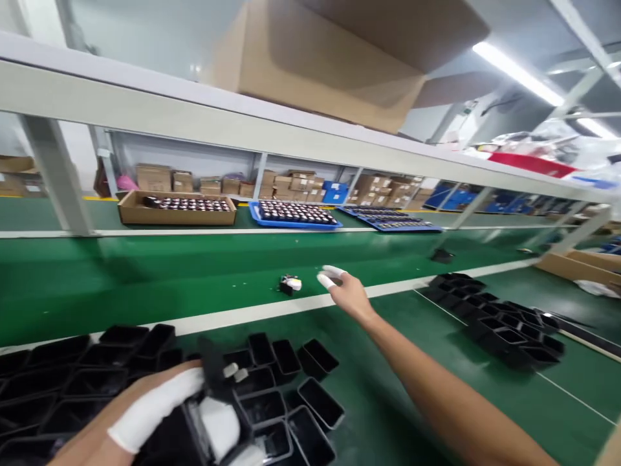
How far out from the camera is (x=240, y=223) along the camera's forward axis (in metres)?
0.822

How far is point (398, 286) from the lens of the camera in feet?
2.225

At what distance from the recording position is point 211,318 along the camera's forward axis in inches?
14.51

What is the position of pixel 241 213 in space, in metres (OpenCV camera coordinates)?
(-0.338, -0.126, 0.936)

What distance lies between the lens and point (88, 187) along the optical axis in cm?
199.8

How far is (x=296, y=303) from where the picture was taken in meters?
0.457

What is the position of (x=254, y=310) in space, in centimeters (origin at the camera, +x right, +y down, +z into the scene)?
(-11.8, 21.5, 41.1)

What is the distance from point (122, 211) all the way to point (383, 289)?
889mm

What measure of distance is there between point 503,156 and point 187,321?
82.1cm

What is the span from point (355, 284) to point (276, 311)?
182mm

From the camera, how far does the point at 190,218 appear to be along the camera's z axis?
68.3 centimetres

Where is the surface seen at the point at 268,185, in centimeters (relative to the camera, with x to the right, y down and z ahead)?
(-68.5, -101.3, 314.1)

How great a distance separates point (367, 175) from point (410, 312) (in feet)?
14.136

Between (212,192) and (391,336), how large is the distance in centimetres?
301.1

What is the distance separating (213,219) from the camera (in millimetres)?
730

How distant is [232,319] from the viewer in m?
0.377

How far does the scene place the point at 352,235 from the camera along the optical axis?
3.641 feet
